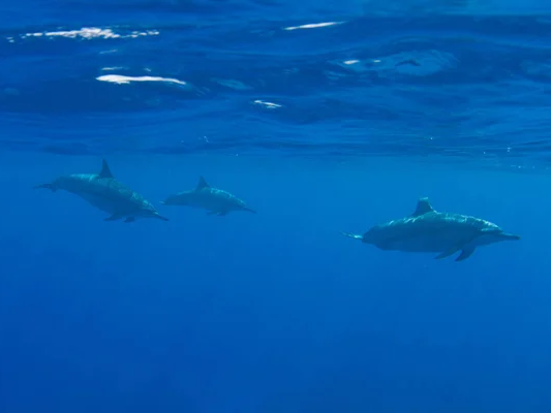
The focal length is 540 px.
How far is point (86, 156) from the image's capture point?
135ft

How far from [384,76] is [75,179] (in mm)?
9145

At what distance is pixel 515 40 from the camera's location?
40.2 ft

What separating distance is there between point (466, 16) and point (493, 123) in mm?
12871

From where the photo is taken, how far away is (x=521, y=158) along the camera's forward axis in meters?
34.8

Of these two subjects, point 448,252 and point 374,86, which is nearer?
point 448,252

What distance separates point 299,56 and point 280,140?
1699 centimetres

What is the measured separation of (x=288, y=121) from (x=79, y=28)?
13.0 meters

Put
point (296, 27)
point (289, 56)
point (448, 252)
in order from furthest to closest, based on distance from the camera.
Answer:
point (289, 56) → point (296, 27) → point (448, 252)

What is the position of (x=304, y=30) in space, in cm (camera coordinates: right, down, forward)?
(64, -393, 1203)

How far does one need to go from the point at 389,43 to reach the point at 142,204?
6995 millimetres

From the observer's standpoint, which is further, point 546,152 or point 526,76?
point 546,152

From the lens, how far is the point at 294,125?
2529 centimetres

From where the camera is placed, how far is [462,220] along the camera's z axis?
1028 centimetres

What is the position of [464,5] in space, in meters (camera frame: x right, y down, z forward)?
(3.59, -3.82, 10.31)

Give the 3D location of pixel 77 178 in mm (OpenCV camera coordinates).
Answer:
(-4949, -710, 13298)

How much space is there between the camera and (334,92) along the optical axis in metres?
18.3

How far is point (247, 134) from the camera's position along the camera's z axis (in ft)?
95.5

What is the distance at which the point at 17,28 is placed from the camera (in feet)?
39.1

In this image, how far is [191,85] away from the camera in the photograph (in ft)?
58.2

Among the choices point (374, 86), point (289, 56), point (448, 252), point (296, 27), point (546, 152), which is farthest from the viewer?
point (546, 152)

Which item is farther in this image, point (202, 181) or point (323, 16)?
point (202, 181)

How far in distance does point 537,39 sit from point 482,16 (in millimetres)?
2177
